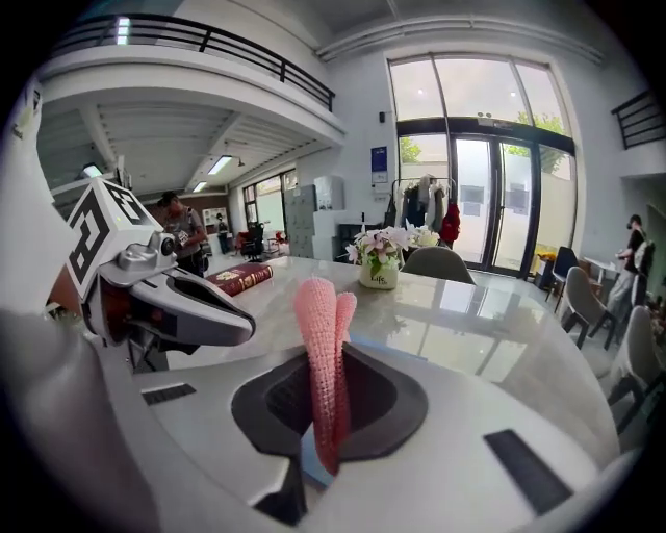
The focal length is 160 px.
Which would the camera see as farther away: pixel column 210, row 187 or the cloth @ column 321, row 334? Pixel column 210, row 187 is further away.
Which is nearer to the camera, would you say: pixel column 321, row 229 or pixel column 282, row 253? Closer: pixel column 321, row 229
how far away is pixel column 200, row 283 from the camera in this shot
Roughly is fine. Somewhere near 13 cm.
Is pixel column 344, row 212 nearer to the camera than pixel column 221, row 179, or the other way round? Pixel column 344, row 212 is closer.
